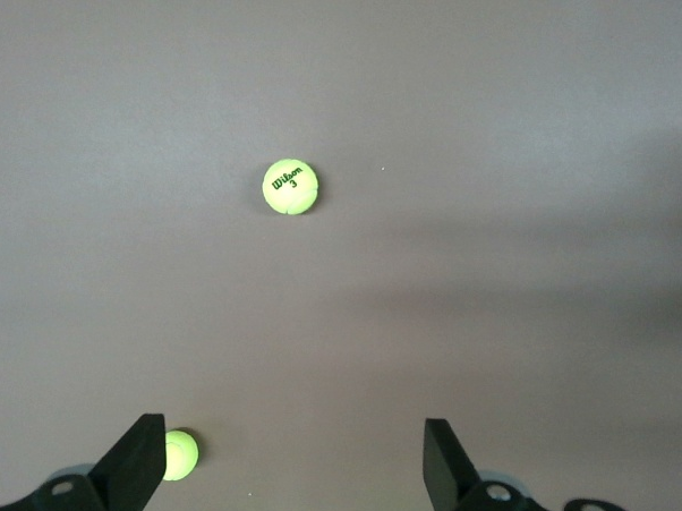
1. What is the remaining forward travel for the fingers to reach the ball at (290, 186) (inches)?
14.7 inches
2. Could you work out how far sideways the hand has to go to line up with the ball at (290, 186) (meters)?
Left 0.029 meters
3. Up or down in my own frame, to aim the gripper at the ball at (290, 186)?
Up
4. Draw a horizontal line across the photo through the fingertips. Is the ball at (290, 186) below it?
No
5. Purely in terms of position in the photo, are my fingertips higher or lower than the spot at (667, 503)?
Higher
